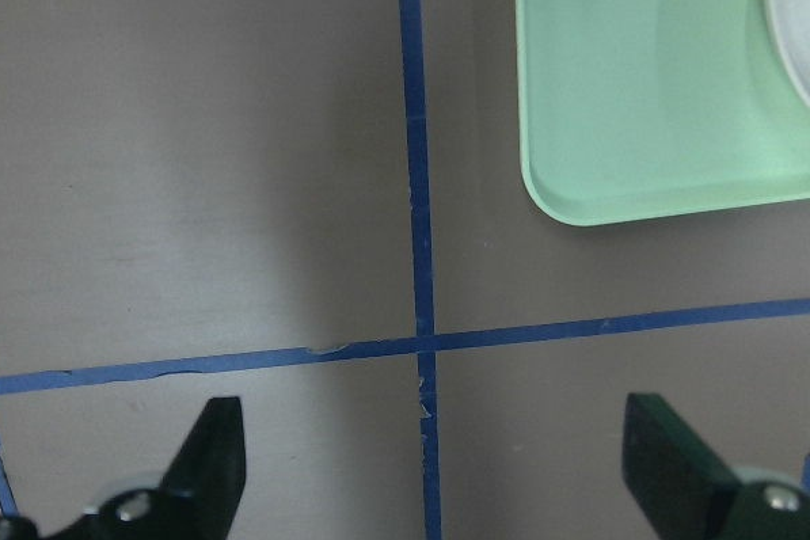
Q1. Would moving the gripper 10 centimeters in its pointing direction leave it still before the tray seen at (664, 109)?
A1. Yes

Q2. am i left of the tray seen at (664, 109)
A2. Yes

